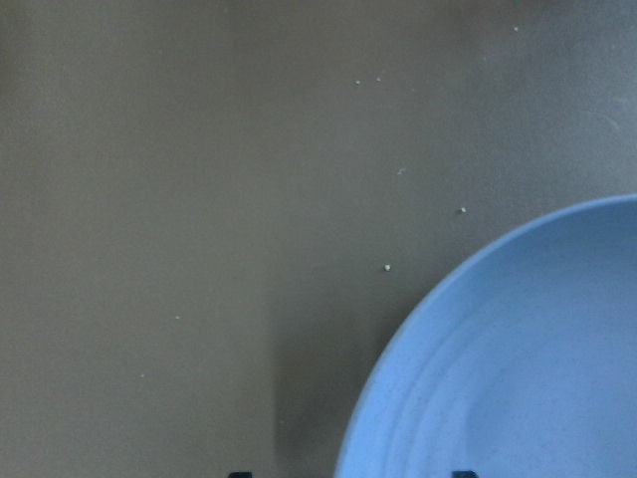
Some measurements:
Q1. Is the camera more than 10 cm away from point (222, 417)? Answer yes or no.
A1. yes

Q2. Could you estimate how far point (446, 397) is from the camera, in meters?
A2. about 0.171 m

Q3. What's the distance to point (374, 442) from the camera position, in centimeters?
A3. about 16.0 cm

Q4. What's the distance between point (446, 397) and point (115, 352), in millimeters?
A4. about 123 mm

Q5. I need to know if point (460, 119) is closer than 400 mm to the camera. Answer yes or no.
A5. yes

